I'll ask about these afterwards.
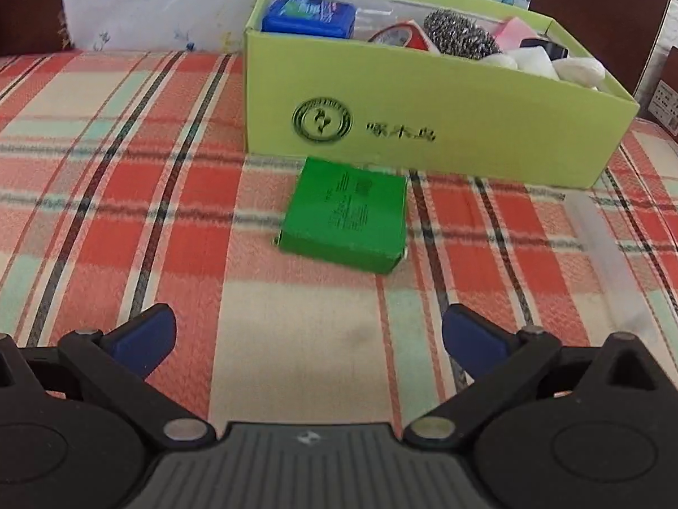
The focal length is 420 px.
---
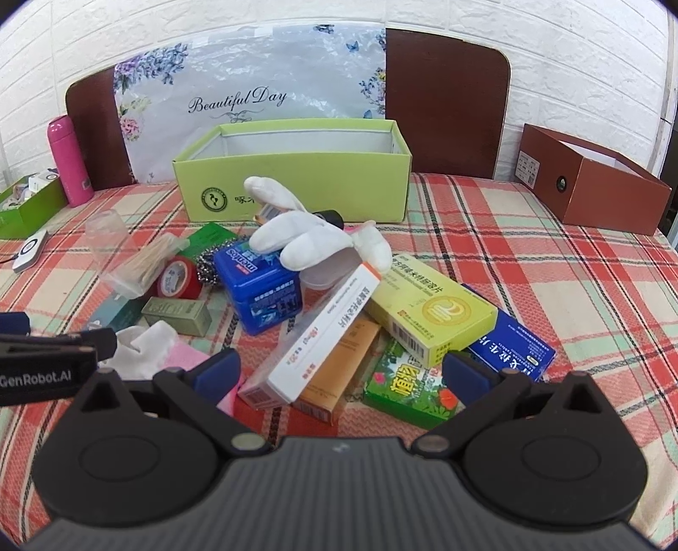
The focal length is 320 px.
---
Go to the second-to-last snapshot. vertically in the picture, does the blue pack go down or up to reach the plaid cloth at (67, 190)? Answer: Down.
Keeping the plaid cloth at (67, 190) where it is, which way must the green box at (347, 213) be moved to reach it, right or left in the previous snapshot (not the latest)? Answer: Left.
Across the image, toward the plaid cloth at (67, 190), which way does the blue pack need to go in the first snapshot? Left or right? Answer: Left.
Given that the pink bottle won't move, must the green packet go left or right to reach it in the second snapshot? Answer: Left.
